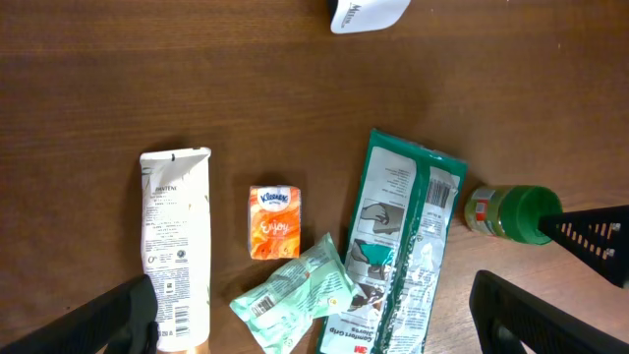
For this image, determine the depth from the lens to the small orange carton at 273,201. 33.4 cm
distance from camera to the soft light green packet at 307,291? 33.1 cm
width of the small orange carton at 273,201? 5.3 cm
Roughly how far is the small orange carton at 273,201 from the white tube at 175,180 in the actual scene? 9.8 cm
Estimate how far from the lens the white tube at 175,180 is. 30.5 cm
